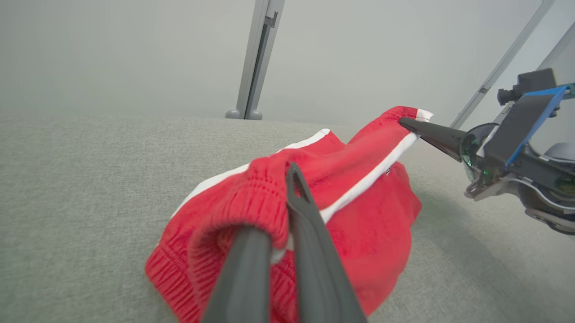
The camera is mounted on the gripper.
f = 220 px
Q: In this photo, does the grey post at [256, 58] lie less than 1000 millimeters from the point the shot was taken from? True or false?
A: True.
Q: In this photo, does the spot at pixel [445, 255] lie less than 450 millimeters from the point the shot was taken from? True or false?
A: True.
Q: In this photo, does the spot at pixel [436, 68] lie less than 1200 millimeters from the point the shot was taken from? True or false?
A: True.
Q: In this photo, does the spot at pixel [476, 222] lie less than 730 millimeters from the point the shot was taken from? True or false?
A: True.
